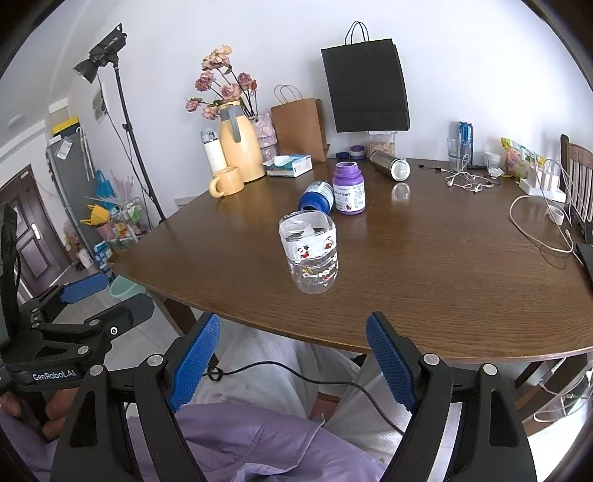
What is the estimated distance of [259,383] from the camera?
0.319 metres

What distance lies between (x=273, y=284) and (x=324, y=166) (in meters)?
0.608

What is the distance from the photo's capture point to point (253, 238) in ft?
1.492

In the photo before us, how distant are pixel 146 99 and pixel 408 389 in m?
1.775

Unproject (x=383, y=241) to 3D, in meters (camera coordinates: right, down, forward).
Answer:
(0.152, -0.017, 0.363)

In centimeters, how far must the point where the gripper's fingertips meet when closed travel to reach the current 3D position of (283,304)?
17.0

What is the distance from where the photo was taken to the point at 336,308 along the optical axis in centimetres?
27.3

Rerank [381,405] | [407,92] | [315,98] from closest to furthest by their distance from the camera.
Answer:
1. [381,405]
2. [407,92]
3. [315,98]

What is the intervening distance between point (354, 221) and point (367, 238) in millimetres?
69

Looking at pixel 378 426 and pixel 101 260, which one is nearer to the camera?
pixel 378 426

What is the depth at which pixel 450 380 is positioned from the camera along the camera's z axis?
56mm

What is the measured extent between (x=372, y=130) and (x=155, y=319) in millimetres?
1788

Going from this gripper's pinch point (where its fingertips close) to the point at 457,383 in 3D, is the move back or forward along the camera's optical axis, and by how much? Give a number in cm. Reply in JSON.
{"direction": "back", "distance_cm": 7.3}

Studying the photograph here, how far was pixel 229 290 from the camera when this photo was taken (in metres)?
0.339

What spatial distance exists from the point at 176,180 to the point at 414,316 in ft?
5.303

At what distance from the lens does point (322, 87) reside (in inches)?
28.50

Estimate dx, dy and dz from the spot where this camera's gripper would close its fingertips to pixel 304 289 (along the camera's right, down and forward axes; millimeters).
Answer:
(13, 13, 168)

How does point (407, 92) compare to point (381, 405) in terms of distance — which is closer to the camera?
point (381, 405)

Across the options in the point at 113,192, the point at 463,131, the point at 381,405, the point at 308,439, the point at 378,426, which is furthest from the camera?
the point at 113,192

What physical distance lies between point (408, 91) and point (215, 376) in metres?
1.028

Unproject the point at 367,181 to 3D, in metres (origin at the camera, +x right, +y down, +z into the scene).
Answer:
(0.211, -0.197, 0.601)

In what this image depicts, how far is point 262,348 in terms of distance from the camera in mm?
376

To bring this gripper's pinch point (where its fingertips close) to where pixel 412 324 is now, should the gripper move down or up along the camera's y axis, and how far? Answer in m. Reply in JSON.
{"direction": "down", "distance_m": 0.047}

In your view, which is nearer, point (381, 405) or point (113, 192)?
point (381, 405)

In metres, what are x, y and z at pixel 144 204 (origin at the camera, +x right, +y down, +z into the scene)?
(-1.387, -0.444, 1.776)

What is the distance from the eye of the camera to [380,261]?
32.6cm

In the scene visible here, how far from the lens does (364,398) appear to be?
281 millimetres
